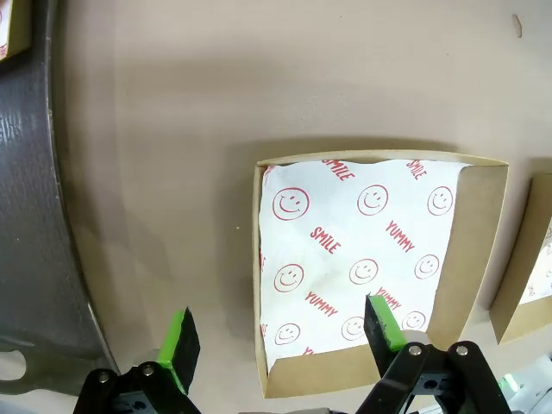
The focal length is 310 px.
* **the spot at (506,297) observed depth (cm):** 18.9
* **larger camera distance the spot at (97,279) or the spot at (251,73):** spot at (97,279)
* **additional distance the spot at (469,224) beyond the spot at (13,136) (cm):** 4.1
